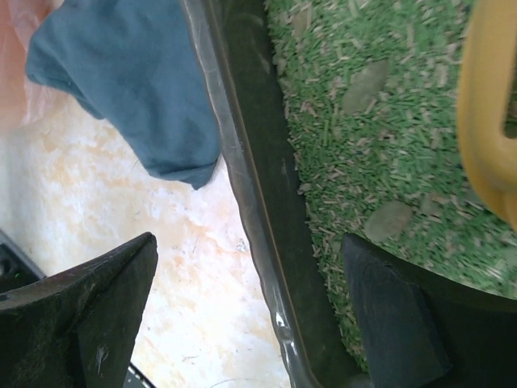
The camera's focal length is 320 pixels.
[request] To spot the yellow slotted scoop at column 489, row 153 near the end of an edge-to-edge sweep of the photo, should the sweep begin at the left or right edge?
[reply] left
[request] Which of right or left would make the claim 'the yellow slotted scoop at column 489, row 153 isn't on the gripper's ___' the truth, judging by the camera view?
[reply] left
